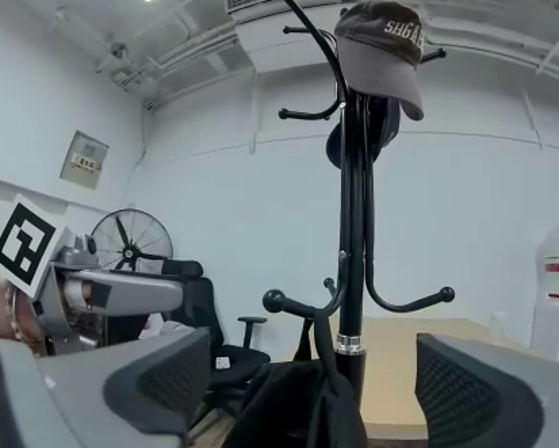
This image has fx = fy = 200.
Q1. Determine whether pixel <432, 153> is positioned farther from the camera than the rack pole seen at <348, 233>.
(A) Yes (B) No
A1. A

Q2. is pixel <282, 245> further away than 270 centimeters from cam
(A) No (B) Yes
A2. A

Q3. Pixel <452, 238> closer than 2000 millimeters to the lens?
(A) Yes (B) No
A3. A

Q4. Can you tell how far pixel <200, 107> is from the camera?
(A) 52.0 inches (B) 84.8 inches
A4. B

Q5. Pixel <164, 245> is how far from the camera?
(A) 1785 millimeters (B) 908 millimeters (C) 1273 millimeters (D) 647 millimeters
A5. A

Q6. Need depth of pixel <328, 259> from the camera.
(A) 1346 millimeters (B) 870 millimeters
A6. A

